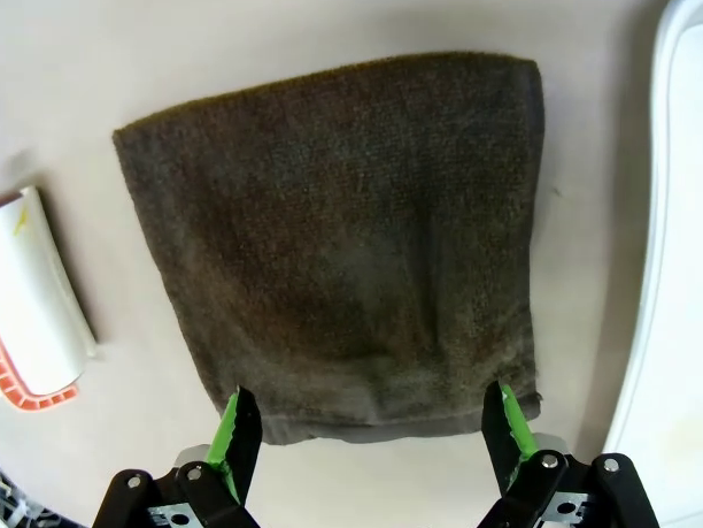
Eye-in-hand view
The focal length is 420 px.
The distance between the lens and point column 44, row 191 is 191 mm.
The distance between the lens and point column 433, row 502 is 231 mm.
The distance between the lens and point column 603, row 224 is 144 mm.
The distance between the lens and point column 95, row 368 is 241 mm.
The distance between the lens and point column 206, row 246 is 175 mm.
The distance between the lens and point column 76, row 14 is 146 mm.
